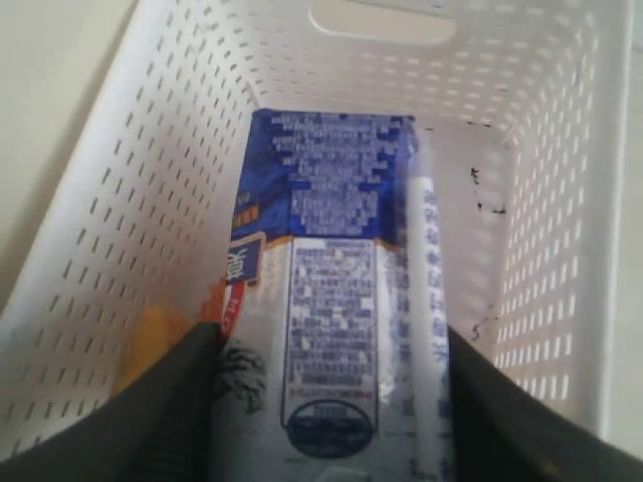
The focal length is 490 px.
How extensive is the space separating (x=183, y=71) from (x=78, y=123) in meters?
0.045

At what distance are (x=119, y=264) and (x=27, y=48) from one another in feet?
0.236

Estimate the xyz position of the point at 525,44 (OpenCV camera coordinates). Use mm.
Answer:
(73, -62, 176)

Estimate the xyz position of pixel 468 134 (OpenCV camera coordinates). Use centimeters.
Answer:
(6.7, -3.9, 22.2)

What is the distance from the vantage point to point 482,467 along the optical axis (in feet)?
0.260

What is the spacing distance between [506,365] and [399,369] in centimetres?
9.9

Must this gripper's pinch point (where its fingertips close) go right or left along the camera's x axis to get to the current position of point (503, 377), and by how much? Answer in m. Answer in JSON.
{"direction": "right", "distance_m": 0.032}

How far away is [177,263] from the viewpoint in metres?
0.204

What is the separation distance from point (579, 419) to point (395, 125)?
0.256ft

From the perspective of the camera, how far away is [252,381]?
0.092m

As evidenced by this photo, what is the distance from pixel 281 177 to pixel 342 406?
48 millimetres

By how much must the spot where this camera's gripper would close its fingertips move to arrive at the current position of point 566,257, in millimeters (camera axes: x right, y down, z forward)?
(65, -24, 14)

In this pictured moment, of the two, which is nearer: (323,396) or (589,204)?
(323,396)

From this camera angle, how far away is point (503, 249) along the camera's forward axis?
20.3cm

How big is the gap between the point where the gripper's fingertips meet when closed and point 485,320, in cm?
9.9

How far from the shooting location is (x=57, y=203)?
144 mm

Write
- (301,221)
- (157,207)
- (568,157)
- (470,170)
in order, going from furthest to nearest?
(470,170) > (157,207) > (568,157) > (301,221)

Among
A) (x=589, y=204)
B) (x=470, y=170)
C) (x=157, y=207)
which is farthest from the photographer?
(x=470, y=170)

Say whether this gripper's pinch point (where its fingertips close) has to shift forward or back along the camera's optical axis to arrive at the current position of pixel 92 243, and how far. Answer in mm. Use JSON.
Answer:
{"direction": "forward", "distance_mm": 37}

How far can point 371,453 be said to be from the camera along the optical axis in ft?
0.274

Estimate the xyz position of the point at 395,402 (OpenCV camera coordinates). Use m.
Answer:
(0.013, 0.032, 0.087)

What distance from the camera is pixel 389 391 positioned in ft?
0.287

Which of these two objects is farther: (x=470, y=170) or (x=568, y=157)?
(x=470, y=170)

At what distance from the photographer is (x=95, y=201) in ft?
0.511

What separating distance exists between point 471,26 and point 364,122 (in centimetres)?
9.7

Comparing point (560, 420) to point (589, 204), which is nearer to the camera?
point (560, 420)

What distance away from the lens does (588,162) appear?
13.4 centimetres
